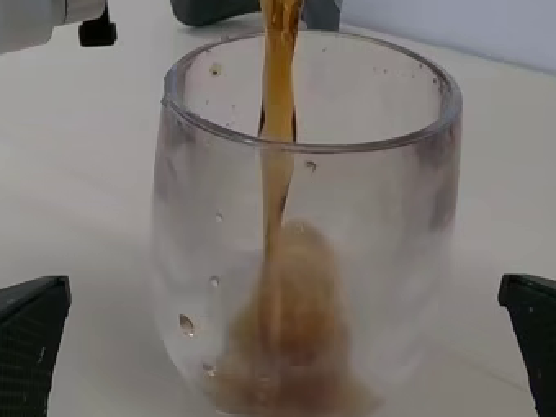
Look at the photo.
depth from camera for point x=87, y=206
[millimeters] around 374 mm
How far does point x=172, y=344 lie from the point of view of this shot? [millimeters] around 155 mm
Estimate the distance between the camera and point x=5, y=23. [millimeters] around 125 mm
Check which of point x=58, y=200 and point x=228, y=412 is farther from the camera. point x=58, y=200
Now find how far point x=215, y=18 is from point x=5, y=23. [millimeters] around 501 mm
how far away is point x=270, y=72 from the camera in this shot
[millimeters] around 150 mm
